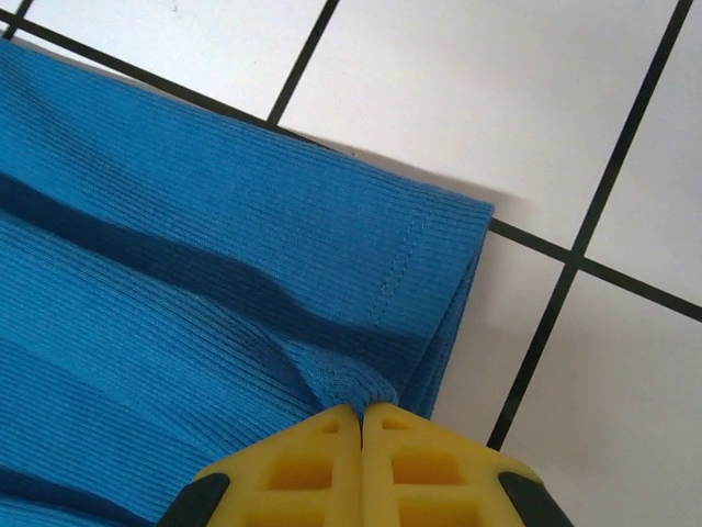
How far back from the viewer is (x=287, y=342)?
0.374 ft

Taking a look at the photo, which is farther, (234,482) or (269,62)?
(269,62)

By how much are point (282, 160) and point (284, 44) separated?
42 millimetres

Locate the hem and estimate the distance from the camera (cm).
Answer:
(362, 384), 9.9 cm

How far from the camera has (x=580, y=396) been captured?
0.12m

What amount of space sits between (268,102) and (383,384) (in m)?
0.09

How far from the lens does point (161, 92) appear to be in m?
0.14

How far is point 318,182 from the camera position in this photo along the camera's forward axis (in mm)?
125

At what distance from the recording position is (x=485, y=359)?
4.81 inches

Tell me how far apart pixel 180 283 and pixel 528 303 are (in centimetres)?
10.0

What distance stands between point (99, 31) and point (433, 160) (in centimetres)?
12.1

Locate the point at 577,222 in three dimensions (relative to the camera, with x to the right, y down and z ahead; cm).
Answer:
(6.5, -1.3, 12.4)

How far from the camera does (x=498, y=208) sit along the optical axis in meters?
0.13

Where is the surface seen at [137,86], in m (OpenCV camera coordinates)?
(-0.070, -0.060, 0.142)

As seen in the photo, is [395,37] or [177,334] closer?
[177,334]

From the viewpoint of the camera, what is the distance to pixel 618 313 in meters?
0.12

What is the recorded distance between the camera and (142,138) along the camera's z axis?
13.3 cm
